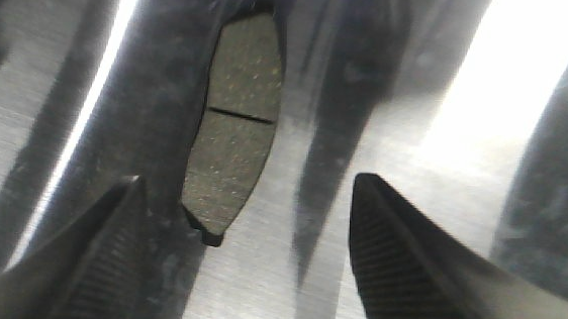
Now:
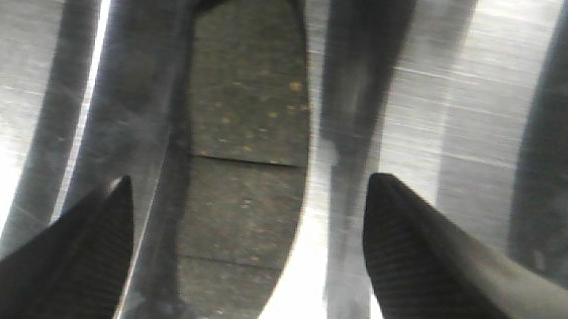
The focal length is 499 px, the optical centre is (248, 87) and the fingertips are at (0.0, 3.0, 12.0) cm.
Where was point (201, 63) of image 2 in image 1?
[222, 51]
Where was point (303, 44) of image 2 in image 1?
[283, 52]
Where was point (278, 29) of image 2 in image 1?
[269, 39]
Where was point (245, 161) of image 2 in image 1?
[238, 114]
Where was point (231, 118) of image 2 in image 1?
[234, 86]
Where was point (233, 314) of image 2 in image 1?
[214, 221]
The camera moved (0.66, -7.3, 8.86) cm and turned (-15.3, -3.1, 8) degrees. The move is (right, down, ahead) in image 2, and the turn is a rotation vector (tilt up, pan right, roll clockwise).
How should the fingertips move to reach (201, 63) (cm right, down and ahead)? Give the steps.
Match in image 1: (222, 51)
Lens distortion: small
Without the rotation = (222, 51) rotated by (15.3, 3.1, -8) degrees = (234, -86)
Disparity in y = -86 - 63 = -149 px
Pixels from centre = -86 - 87 = -173 px
Depth = (focal length · move down - pixels from centre · move ahead) / disparity = (499 · (-7.3) - (-173) · 8.86) / (-149) = (-3642.7 - (-1532.78)) / (-149) = -2109.92 / (-149) = 14.2 cm
Right of the camera = (x - centre x) · depth / focal length = (201 - 248) · 14.2 / 499 = -1.3 cm
Down from the camera = (y - centre y) · depth / focal length = (63 - 87) · 14.2 / 499 = -0.7 cm
Offset = (right, down, depth) - fingertips = (-1.3, -0.7, 14.2) - (0.0, 3.0, 12.0) = (-1.3, -3.7, 2.2) cm
Would the fingertips close on that exact spot? no
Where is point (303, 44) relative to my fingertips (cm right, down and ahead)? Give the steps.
Match in image 1: (283, 52)
Lens distortion: small
Without the rotation = (283, 52) rotated by (15.3, 3.1, -8) degrees = (298, -95)
Disparity in y = -95 - 44 = -139 px
Pixels from centre = -95 - 87 = -182 px
Depth = (focal length · move down - pixels from centre · move ahead) / disparity = (499 · (-7.3) - (-182) · 8.86) / (-139) = (-3642.7 - (-1612.52)) / (-139) = -2030.18 / (-139) = 14.6 cm
Right of the camera = (x - centre x) · depth / focal length = (303 - 248) · 14.6 / 499 = 1.6 cm
Down from the camera = (y - centre y) · depth / focal length = (44 - 87) · 14.6 / 499 = -1.3 cm
Offset = (right, down, depth) - fingertips = (1.6, -1.3, 14.6) - (0.0, 3.0, 12.0) = (1.6, -4.3, 2.6) cm
Would the fingertips close on that exact spot? no
